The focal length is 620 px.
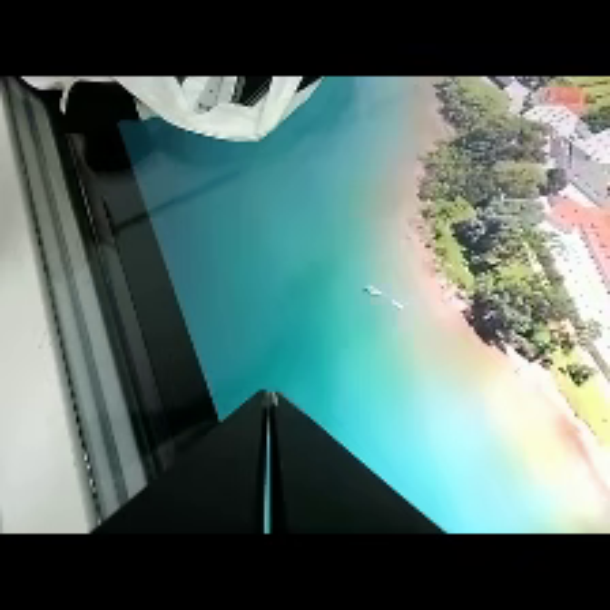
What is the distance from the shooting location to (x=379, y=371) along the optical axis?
0.425 m

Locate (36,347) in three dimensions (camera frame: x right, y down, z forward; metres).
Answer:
(-0.197, 0.007, 0.538)

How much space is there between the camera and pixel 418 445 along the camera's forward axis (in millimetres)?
394

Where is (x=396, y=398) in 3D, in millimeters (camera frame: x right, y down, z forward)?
(87, 40, 413)

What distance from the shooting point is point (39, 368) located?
1.724 feet

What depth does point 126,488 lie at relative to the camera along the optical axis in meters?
0.450

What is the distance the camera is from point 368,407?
415mm

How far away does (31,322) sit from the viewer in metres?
0.553

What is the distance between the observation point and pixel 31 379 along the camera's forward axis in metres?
0.522

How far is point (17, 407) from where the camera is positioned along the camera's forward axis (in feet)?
1.681

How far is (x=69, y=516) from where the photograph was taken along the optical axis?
453 mm
